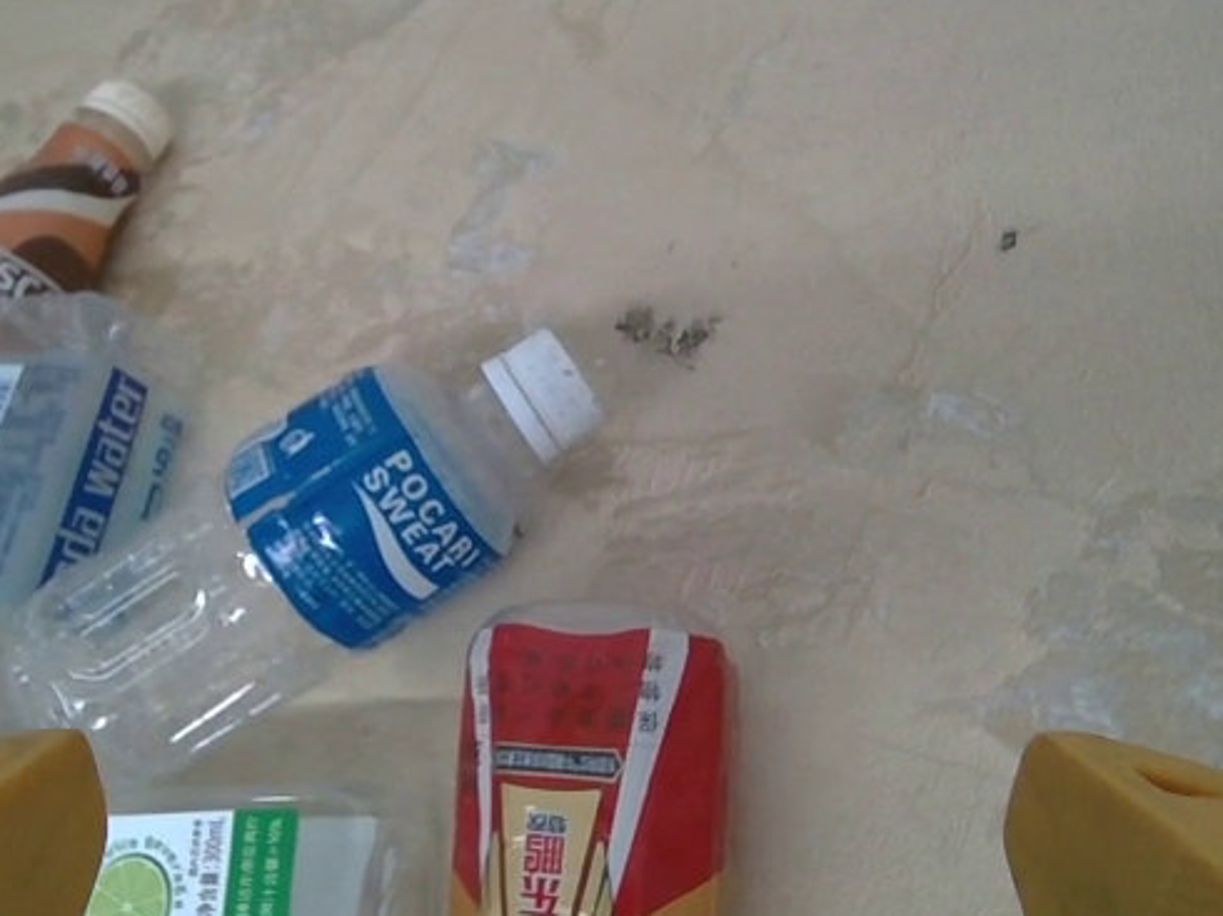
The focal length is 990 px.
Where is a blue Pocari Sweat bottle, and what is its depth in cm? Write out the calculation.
Position in the image: (370, 502)
Endpoints: (31, 722), (578, 372)
Size in the image = √((578 − 31)² + (722 − 372)²) = 649 px
Real size ≈ 15.8 cm
Distance = focal length × real size / size in the image = 990 × 15.8 / 649 = 24.1 cm
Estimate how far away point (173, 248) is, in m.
0.373
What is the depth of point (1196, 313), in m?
0.253
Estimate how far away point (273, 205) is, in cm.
36.8
